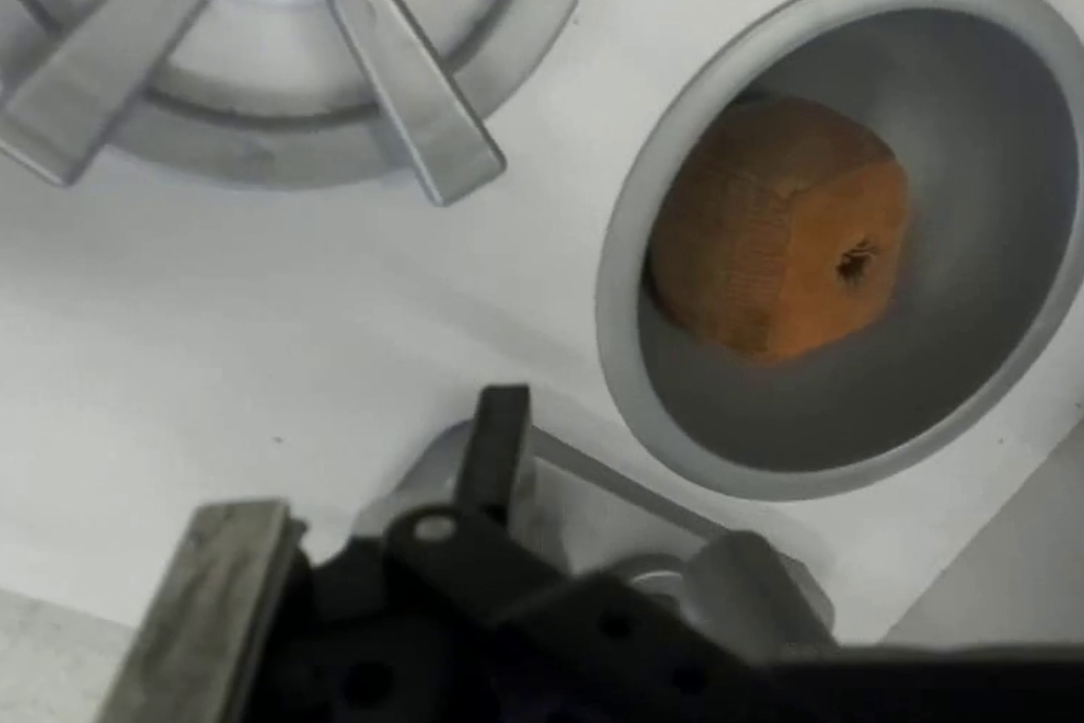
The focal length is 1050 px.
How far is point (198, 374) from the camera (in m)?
0.263
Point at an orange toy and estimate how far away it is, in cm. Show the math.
Location: (784, 225)
Opposite edges: (733, 353), (835, 110)
Apparent size = √((835 − 733)² + (353 − 110)²) = 264 px
Real size ≈ 8.0 cm
Depth = focal length × real size ÷ apparent size = 1050 × 8.0 ÷ 264 = 31.8 cm
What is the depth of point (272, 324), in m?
0.264
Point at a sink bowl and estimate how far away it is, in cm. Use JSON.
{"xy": [1070, 267], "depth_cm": 34.4}
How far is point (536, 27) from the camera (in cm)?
24.3
